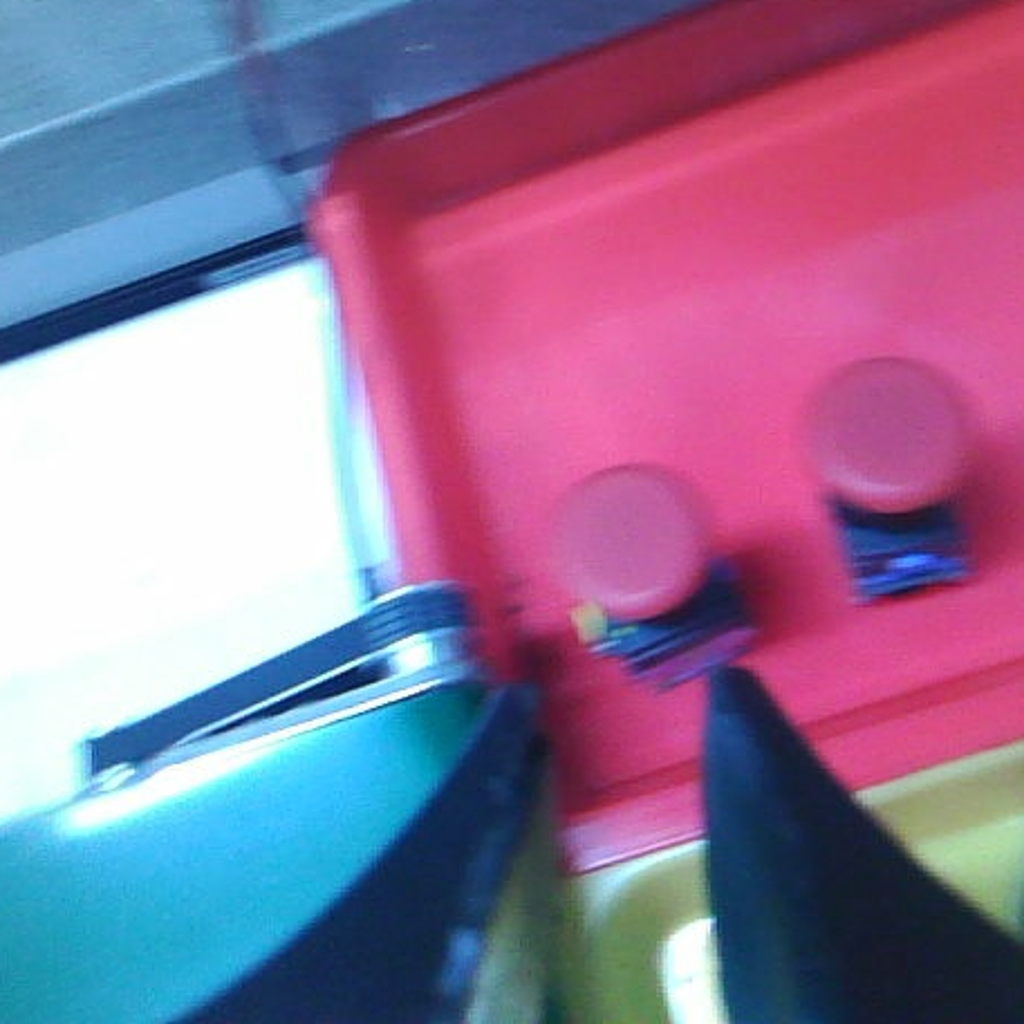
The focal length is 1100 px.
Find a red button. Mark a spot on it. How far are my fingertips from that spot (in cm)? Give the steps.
Where the fingertips would meet: pixel (642, 763), depth ≈ 11.7 cm
Red button: pixel (632, 552), depth ≈ 24.9 cm
Forward = object depth − fingertip depth = 24.9 − 11.7 = 13.2 cm
Right of the fingertips ≈ 0.1 cm
Down from the fingertips ≈ -1.1 cm
Distance = √(forward² + right² + down²) = √(13.2² + 0.1² + (-1.1)²) = 13.2 cm
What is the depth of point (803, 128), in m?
0.382
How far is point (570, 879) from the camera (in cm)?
26.4
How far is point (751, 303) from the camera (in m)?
0.359
